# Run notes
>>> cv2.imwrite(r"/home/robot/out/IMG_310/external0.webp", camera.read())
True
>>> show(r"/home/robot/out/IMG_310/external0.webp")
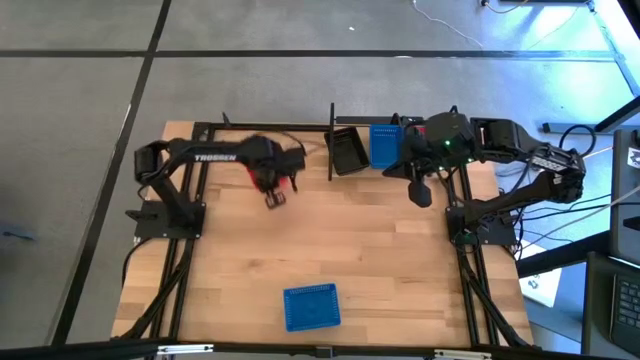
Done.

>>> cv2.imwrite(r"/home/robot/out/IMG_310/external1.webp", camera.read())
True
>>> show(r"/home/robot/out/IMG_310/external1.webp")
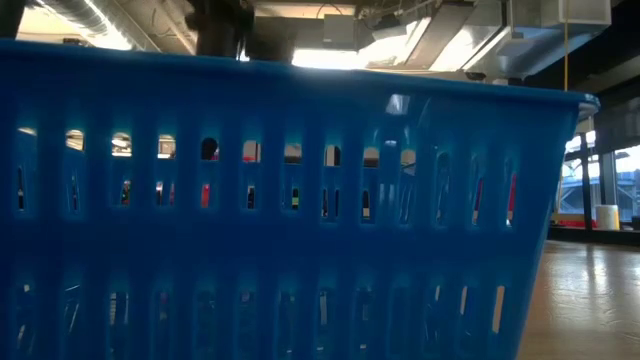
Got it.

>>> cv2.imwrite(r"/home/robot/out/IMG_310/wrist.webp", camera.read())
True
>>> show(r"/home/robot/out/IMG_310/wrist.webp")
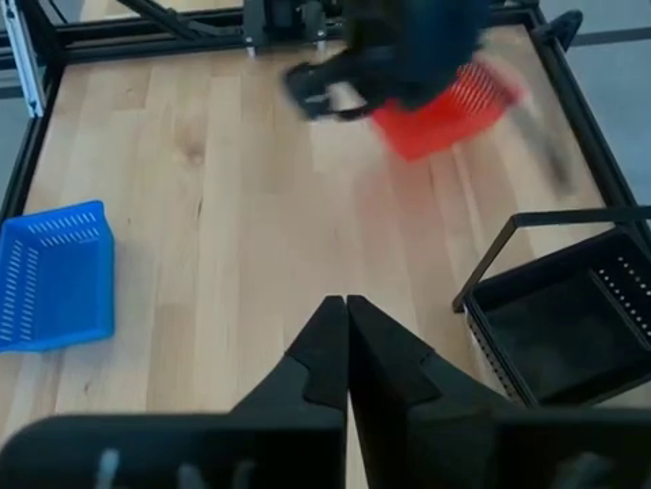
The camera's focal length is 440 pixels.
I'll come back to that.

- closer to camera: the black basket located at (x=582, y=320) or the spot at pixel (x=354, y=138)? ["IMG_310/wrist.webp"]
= black basket located at (x=582, y=320)
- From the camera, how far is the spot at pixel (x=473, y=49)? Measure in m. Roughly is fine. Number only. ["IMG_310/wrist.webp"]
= 0.31
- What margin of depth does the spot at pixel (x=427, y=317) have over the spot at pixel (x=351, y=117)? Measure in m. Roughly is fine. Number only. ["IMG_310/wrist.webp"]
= 0.06
